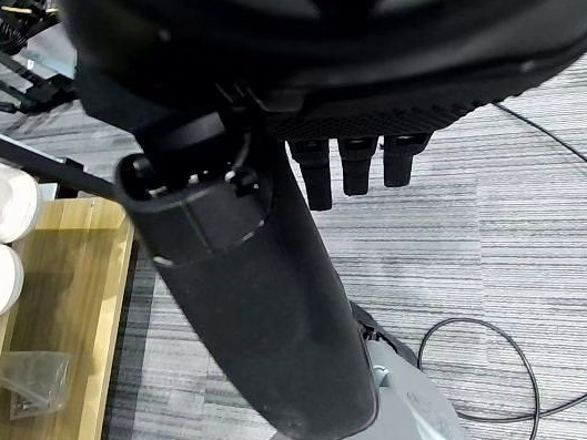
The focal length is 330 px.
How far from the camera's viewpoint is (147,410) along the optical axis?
63.2cm

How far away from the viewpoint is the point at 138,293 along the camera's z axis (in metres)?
0.70

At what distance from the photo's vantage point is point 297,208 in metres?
0.07

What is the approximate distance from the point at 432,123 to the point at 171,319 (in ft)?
2.23

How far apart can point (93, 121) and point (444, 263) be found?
858mm

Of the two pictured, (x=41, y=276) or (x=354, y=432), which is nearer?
(x=354, y=432)

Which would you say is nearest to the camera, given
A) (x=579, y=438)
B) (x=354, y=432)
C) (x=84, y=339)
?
(x=354, y=432)

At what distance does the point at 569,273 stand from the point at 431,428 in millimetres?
392

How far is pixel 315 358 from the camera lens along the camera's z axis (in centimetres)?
7.2

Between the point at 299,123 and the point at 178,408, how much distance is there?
2.252 feet

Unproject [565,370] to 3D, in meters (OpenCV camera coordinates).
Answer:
(0.376, 0.209, 0.439)

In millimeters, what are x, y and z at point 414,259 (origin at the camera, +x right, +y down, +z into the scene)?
(199, 65, 533)

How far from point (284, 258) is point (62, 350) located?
0.70 meters

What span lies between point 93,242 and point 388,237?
0.53 metres

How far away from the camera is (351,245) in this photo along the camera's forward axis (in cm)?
57.3

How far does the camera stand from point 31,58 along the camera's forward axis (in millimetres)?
935

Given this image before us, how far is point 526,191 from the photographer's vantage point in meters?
0.50

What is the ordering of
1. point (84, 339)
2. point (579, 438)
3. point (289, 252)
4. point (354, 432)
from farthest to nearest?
point (84, 339) > point (579, 438) > point (354, 432) > point (289, 252)

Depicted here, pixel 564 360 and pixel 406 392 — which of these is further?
pixel 564 360

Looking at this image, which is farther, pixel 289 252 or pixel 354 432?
pixel 354 432

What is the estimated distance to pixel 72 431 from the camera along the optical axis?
55.5cm

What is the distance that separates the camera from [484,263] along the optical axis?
500mm

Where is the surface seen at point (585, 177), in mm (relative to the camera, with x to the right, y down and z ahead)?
(445, -64, 480)
